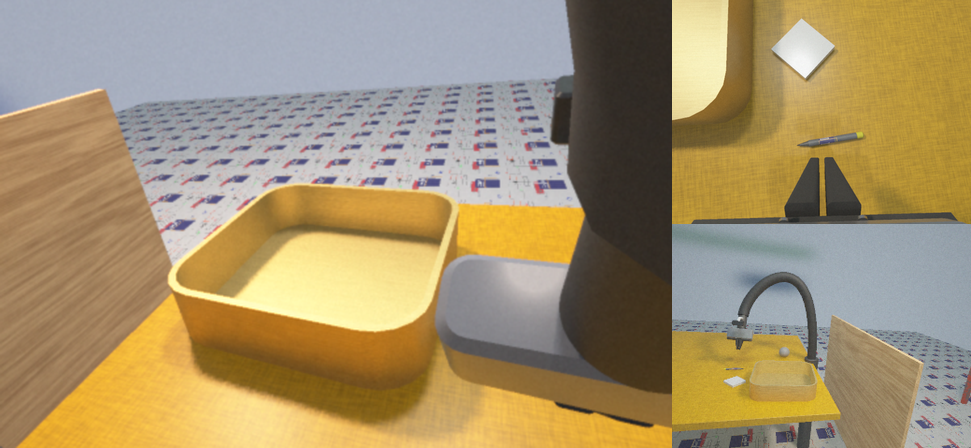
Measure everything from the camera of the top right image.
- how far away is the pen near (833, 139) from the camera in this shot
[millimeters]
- 226 mm
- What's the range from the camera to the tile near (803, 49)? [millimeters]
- 242 mm
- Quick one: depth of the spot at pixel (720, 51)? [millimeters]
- 173 mm
